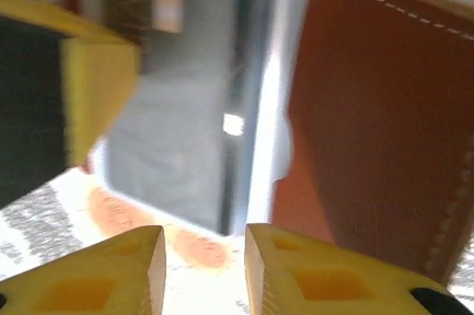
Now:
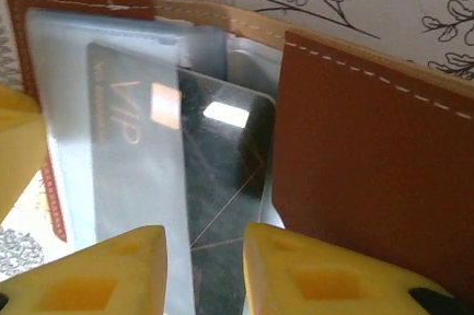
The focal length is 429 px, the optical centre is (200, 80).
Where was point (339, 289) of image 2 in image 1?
on the gripper
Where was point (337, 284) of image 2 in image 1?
on the gripper
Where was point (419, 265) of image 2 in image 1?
on the gripper
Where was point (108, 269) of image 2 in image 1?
on the gripper
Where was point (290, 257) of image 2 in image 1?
on the gripper
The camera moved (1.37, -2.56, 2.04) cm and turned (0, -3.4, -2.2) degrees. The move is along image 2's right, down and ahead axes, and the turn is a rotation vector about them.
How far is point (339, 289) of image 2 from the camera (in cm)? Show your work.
Match in image 1: it moves with the camera, so can't triangulate
Estimated depth ≈ 7.1 cm
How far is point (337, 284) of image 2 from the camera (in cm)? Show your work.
Match in image 1: it moves with the camera, so can't triangulate
Estimated depth ≈ 7.1 cm
